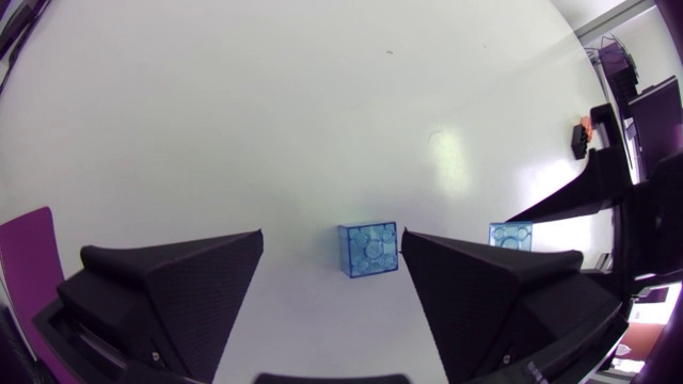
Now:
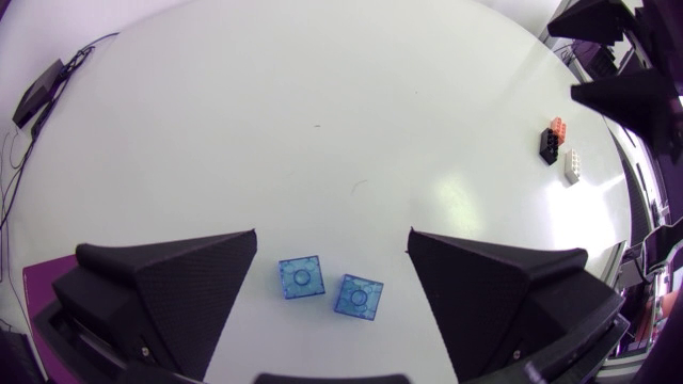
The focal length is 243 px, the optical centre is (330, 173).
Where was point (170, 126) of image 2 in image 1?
[181, 23]
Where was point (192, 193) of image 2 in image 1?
[211, 116]
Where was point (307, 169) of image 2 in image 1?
[378, 102]
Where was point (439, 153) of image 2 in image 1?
[503, 117]
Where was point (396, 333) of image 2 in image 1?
hidden
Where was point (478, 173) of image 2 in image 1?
[530, 149]
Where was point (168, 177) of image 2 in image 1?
[173, 92]
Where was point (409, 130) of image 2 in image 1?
[480, 84]
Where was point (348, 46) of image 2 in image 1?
out of view
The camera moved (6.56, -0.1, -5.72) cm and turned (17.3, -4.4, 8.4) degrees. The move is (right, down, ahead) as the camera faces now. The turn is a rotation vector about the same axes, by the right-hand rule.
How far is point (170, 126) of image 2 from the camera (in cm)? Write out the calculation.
Same point in image 1: (181, 23)
Lens distortion: too large to triangulate
Depth by eye ≈ 24.3 cm
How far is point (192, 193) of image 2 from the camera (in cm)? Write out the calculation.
Same point in image 1: (211, 116)
Lens distortion: too large to triangulate
Depth by eye ≈ 21.0 cm
